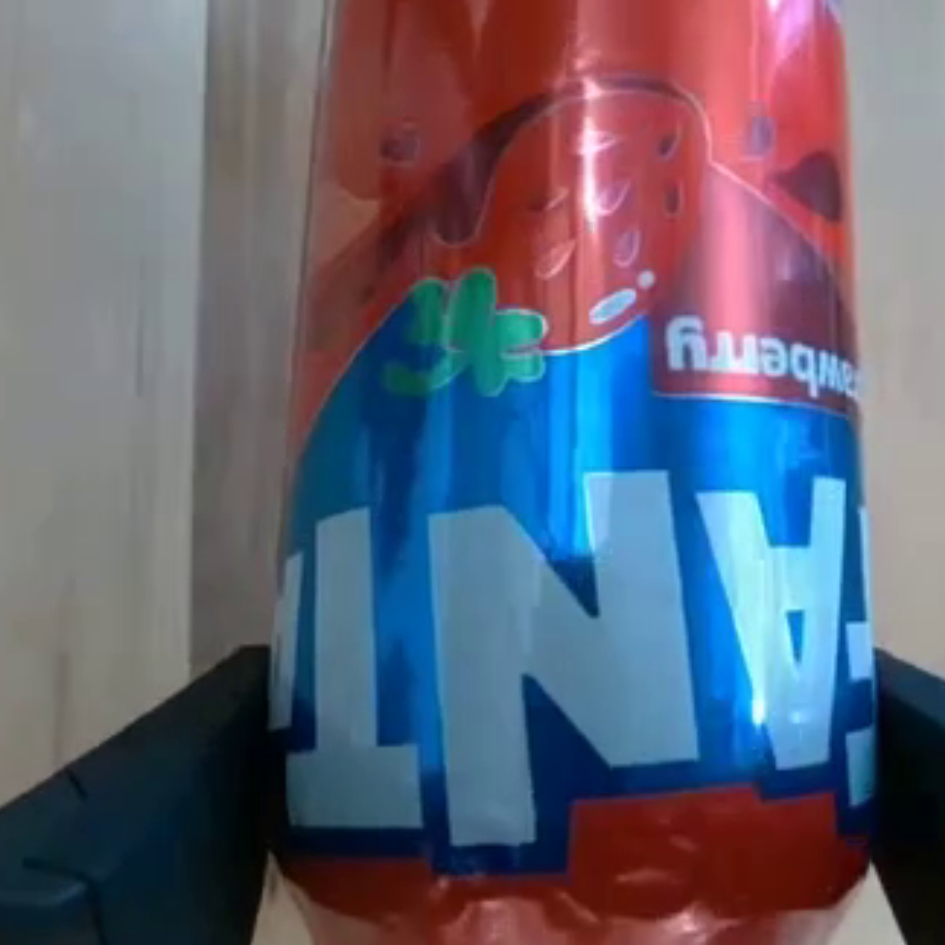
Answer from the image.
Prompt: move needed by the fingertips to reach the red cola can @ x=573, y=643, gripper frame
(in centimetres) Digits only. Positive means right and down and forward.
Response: (-0.4, -2.0, -2.8)

